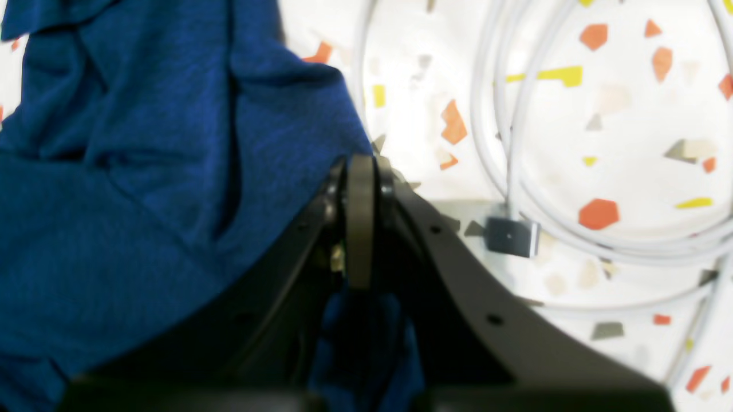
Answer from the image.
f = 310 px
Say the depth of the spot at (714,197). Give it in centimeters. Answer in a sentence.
From the viewpoint of this photo, the spot at (714,197) is 10.9 cm away.
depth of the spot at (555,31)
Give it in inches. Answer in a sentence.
Measured from the camera, the spot at (555,31) is 4.3 in away.
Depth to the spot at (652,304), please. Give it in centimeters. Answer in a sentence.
From the lens, the spot at (652,304) is about 11.7 cm away.
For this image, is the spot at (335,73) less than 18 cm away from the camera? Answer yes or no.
Yes.
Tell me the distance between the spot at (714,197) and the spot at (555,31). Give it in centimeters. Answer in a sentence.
Going straight from the spot at (714,197) to the spot at (555,31) covers 8.1 cm.
